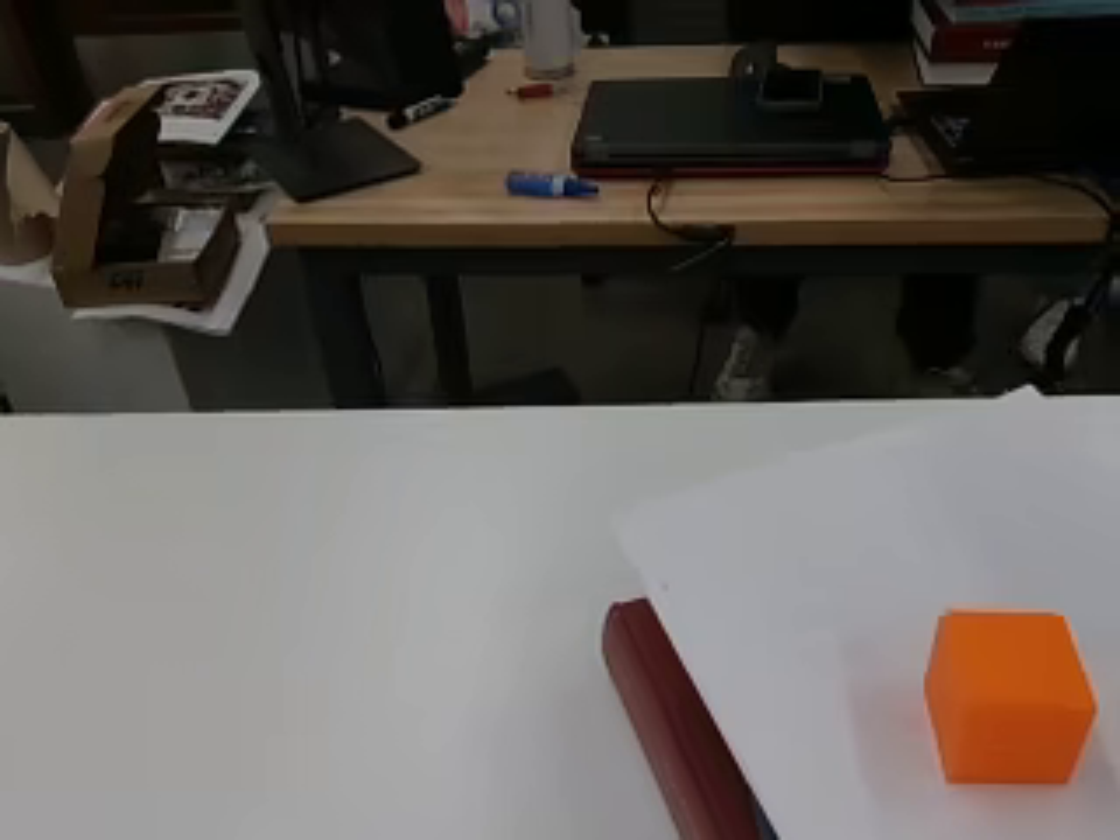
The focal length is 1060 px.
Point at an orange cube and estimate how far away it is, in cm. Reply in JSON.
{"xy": [1009, 694], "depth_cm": 33.8}
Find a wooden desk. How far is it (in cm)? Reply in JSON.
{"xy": [701, 187], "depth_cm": 124.3}
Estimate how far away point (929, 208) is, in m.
1.174
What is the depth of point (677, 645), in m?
0.409
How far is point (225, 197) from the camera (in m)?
1.658
